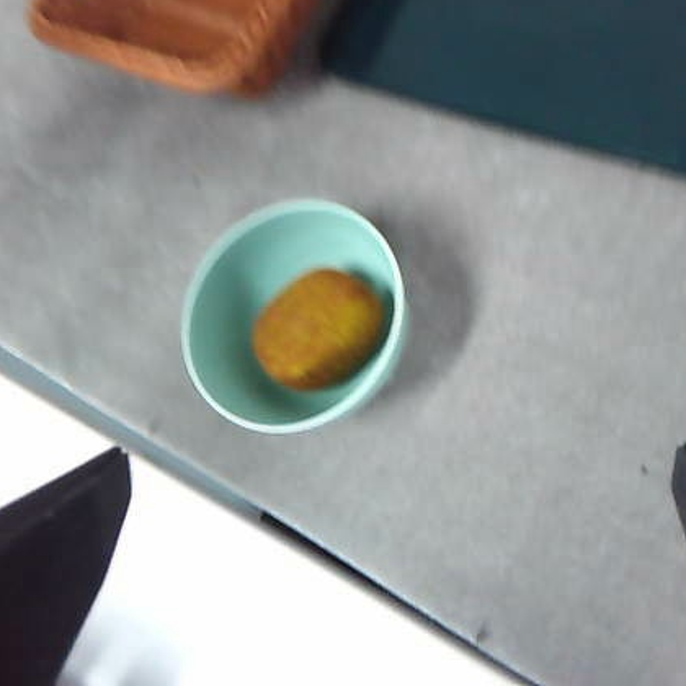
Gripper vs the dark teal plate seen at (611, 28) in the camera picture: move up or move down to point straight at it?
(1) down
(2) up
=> (2)
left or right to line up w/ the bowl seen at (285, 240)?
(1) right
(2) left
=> (2)
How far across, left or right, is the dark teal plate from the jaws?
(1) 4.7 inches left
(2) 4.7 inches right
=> (2)
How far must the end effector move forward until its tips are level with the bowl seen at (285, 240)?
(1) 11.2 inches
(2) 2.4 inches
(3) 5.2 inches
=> (1)
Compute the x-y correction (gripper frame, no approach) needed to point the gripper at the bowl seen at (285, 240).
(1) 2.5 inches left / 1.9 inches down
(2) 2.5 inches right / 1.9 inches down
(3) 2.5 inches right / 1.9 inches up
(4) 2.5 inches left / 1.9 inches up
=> (1)
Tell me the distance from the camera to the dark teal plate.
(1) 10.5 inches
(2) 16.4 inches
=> (2)
